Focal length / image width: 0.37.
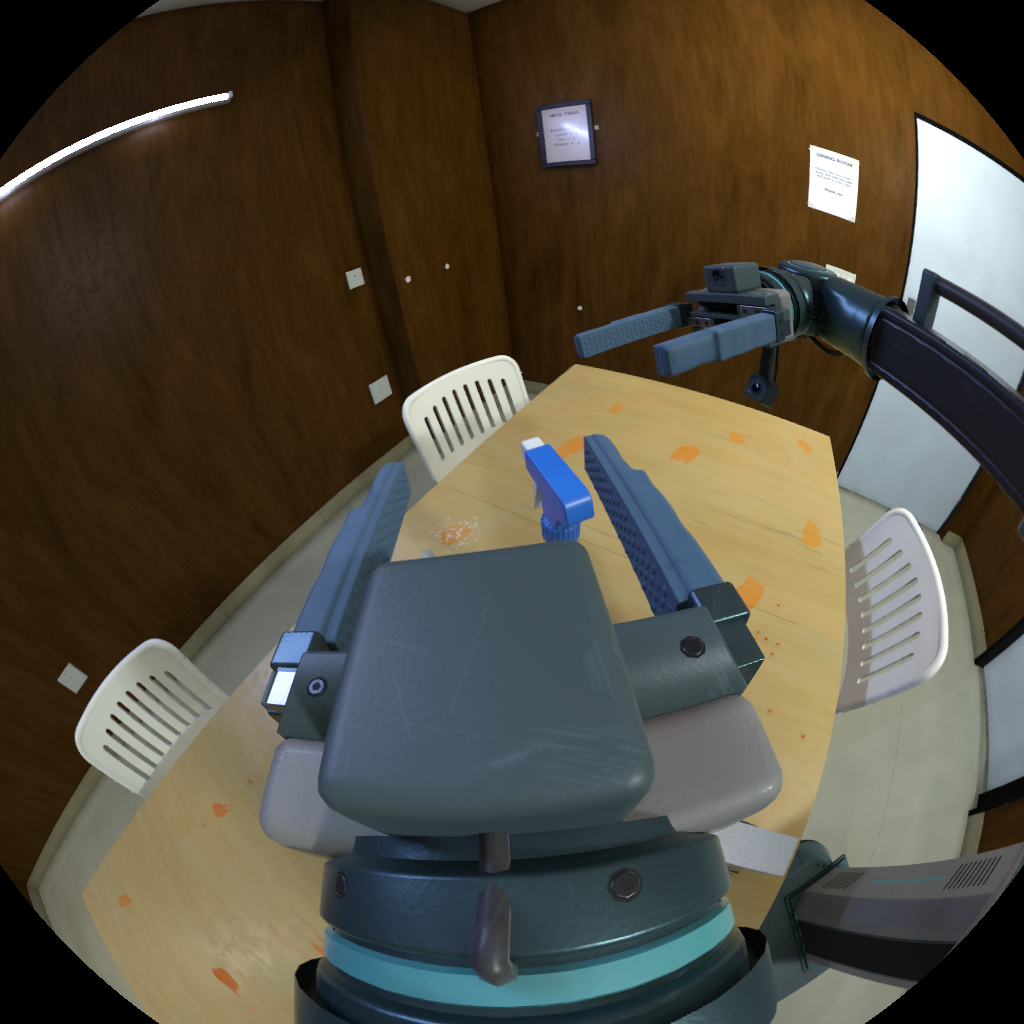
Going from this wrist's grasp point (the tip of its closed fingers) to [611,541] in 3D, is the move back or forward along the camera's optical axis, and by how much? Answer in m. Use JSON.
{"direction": "forward", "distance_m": 0.406}

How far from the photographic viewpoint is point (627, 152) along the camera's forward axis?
3.667ft

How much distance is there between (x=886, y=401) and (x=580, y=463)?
182.7 cm

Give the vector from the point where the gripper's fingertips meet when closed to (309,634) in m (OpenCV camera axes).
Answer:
(-0.041, 0.051, -0.090)

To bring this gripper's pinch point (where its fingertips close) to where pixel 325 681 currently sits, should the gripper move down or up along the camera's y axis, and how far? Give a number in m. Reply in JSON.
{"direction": "down", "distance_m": 0.053}

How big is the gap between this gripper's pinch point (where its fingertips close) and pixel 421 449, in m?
0.796

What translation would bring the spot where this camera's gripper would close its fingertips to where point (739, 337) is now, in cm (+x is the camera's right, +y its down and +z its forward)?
(13.9, -7.9, 0.5)

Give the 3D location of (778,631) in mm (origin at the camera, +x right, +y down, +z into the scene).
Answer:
(377, 169, 418)

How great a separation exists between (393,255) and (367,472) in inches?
44.26

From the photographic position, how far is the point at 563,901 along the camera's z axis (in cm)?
2.1

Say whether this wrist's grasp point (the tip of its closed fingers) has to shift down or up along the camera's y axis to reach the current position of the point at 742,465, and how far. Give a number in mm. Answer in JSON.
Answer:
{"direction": "up", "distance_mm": 74}

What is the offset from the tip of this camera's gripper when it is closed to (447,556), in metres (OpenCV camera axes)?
(-0.001, 0.028, -0.116)

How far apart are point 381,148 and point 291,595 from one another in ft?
6.673

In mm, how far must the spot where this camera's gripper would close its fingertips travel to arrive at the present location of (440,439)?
840

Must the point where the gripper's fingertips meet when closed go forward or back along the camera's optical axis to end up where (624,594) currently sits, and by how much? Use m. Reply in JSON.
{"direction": "forward", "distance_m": 0.336}

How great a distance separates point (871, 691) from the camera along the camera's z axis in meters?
0.371

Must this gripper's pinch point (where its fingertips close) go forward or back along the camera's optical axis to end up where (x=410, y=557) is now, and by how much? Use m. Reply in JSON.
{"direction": "forward", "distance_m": 0.425}

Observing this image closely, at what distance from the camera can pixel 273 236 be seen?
38.99 inches

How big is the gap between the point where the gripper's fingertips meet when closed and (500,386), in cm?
94.1

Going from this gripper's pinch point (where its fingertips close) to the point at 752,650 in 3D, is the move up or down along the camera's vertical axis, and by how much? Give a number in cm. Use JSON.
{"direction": "down", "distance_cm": 5.0}
